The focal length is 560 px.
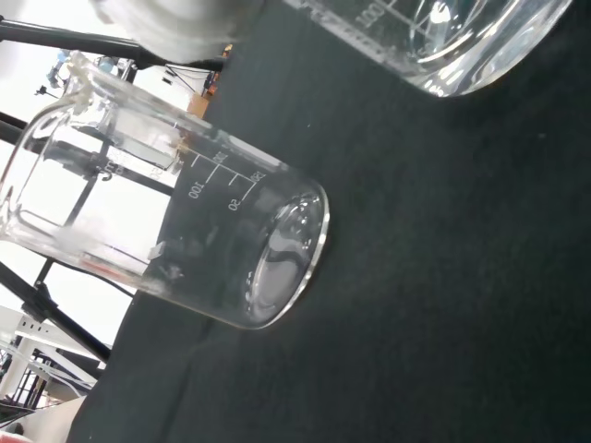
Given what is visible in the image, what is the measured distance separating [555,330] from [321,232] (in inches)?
4.18

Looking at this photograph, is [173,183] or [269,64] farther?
[269,64]

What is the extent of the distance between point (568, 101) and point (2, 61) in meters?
5.092

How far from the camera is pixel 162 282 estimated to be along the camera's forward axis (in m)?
0.190

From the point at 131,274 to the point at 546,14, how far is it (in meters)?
0.141

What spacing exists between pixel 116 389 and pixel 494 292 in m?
0.318

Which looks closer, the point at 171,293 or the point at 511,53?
the point at 511,53

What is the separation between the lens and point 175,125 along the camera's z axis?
0.189m

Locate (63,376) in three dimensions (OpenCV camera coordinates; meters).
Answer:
(-0.963, 0.633, 2.337)

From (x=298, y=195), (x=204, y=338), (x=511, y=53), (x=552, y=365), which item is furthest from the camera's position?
(x=204, y=338)

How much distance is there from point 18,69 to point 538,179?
506.9 centimetres

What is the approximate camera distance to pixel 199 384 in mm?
244

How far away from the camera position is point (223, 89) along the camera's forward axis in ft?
1.825

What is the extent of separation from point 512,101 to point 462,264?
4.3 cm

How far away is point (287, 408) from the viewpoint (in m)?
0.168

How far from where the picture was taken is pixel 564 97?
0.123 m

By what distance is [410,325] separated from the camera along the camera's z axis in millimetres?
135

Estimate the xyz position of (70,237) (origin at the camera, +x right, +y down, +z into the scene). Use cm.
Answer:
(-7.0, 0.5, 17.6)

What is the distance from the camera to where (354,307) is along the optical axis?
6.31 inches

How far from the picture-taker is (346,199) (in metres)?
0.196

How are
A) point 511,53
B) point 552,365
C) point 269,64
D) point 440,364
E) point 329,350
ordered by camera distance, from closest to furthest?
point 552,365
point 440,364
point 511,53
point 329,350
point 269,64

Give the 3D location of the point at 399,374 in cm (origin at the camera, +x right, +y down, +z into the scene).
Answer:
(2.3, 3.5, 13.1)

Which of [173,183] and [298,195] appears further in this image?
[298,195]
